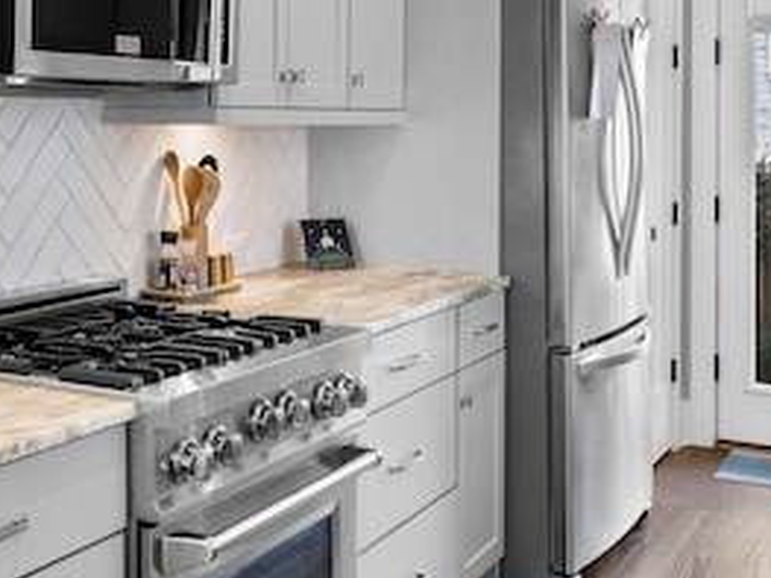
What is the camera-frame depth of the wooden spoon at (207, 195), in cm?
332.2
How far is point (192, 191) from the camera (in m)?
3.320
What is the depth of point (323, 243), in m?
3.900
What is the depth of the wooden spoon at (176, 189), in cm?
335.1
